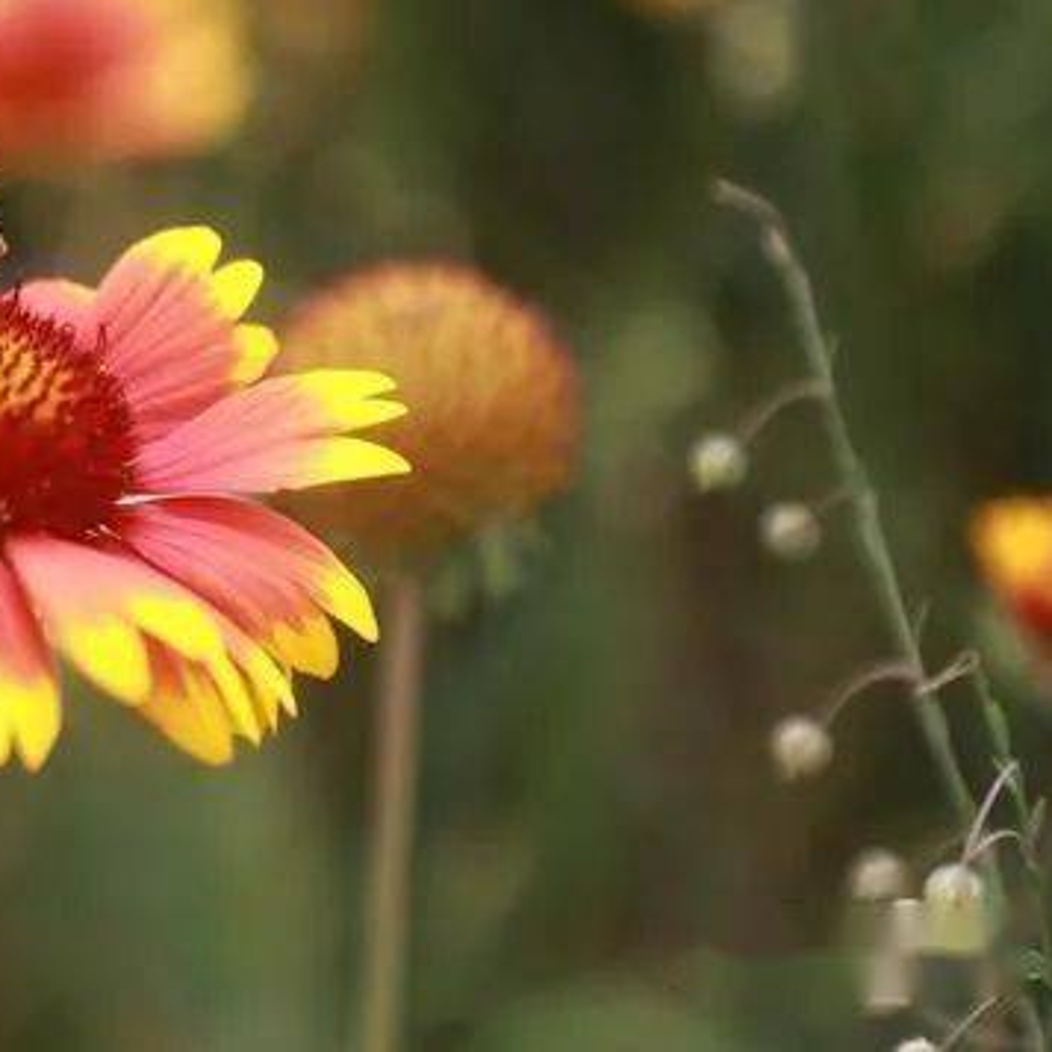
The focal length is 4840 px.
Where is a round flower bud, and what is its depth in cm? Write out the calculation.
Location: (449, 399)
Opposite edges: (384, 266), (496, 523)
Size in the image = √((496 - 384)² + (523 - 266)²) = 280 px
Real size ≈ 2.4 cm
Depth = focal length · real size / size in the image = 4840 · 2.4 / 280 = 41.5 cm
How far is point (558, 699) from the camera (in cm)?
62.5
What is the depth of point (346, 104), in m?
0.754
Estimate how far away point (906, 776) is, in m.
0.642
